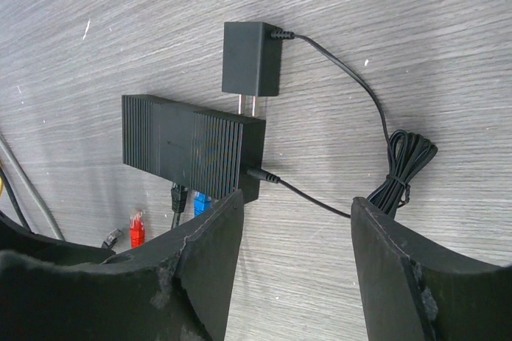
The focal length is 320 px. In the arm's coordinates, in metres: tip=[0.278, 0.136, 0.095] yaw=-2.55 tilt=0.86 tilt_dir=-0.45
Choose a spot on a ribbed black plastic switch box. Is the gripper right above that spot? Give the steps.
Ribbed black plastic switch box: pixel (191, 143)
Going straight down, the gripper lands at: (356, 172)
Error right in the picture ≈ -0.128 m
Error up in the picture ≈ 0.015 m
Picture right, in the arm's axes = (cos(yaw), sin(yaw)) = (cos(-2.55), sin(-2.55)) = (-0.830, -0.558)
Picture up, in the arm's axes = (-sin(yaw), cos(yaw)) = (0.558, -0.830)
Move = error right * picture right + error up * picture up = -0.128 * (-0.830, -0.558) + 0.015 * (0.558, -0.830) = (0.115, 0.059) m
Target = tip + move = (0.278, 0.136) + (0.115, 0.059) = (0.393, 0.195) m
Distance to move = sqrt(0.115^2 + 0.059^2) = 0.129 m
Lined up (within 0.02 m)? 0.129 >= 0.02, so no
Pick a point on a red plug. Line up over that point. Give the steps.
Red plug: pixel (136, 225)
Going straight down, the gripper lands at: (356, 172)
Error right in the picture ≈ -0.248 m
Error up in the picture ≈ -0.084 m
Picture right, in the arm's axes = (cos(yaw), sin(yaw)) = (cos(-2.55), sin(-2.55)) = (-0.830, -0.558)
Picture up, in the arm's axes = (-sin(yaw), cos(yaw)) = (0.558, -0.830)
Move = error right * picture right + error up * picture up = -0.248 * (-0.830, -0.558) + (-0.084) * (0.558, -0.830) = (0.159, 0.208) m
Target = tip + move = (0.278, 0.136) + (0.159, 0.208) = (0.437, 0.344) m
Distance to move = sqrt(0.159^2 + 0.208^2) = 0.262 m
Already lined up (within 0.02 m)? 0.262 >= 0.02, so no
